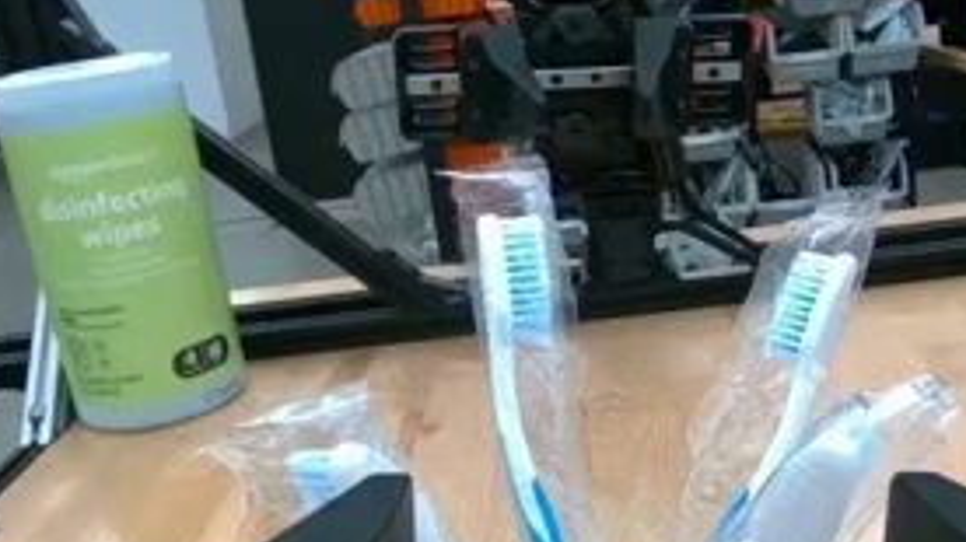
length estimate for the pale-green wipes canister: 8.2 inches
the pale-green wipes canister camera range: 24.2 inches
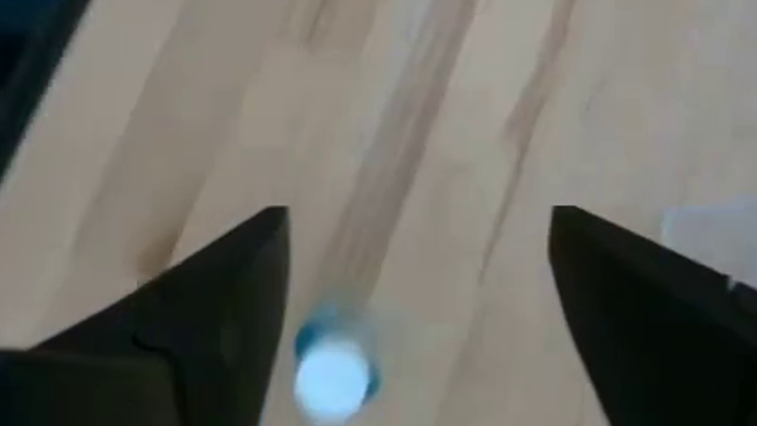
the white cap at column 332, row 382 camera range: 7.3 inches
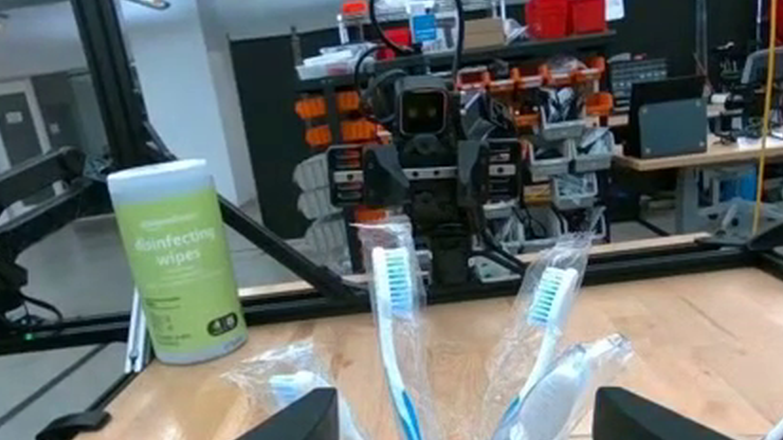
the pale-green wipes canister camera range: 24.1 inches
